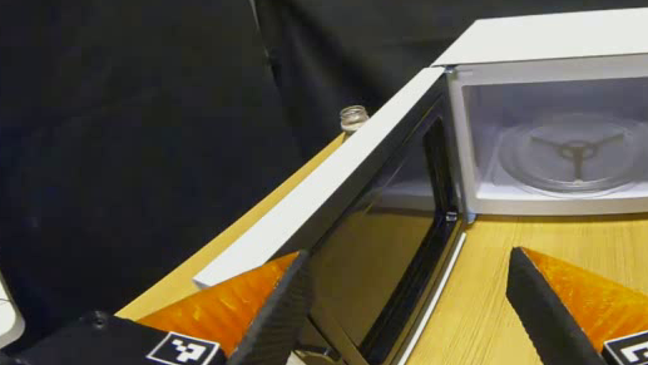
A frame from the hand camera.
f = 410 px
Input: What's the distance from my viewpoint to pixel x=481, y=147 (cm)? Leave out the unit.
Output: 47.4
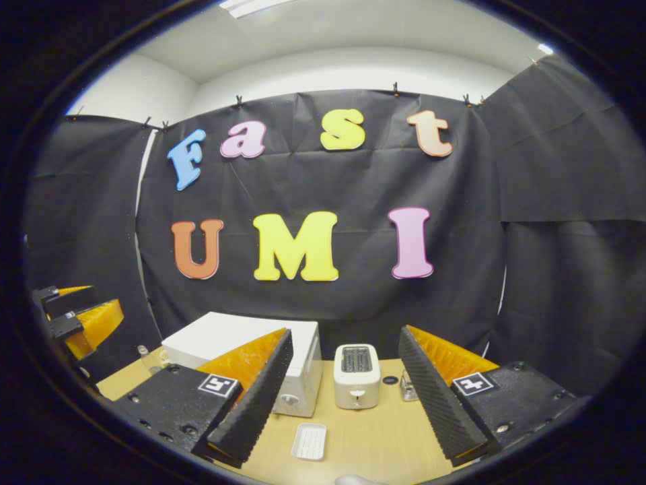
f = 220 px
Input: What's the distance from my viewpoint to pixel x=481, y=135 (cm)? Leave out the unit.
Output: 71.9
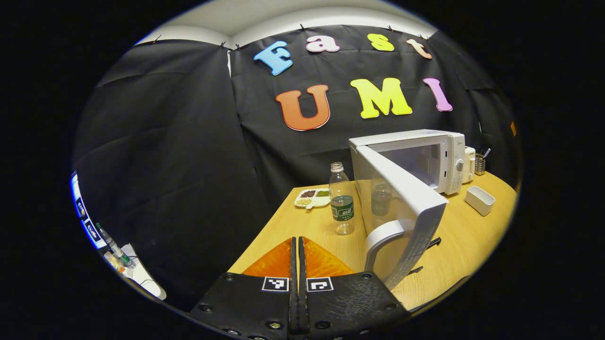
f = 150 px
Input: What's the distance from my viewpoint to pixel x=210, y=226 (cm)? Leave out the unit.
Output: 60.6
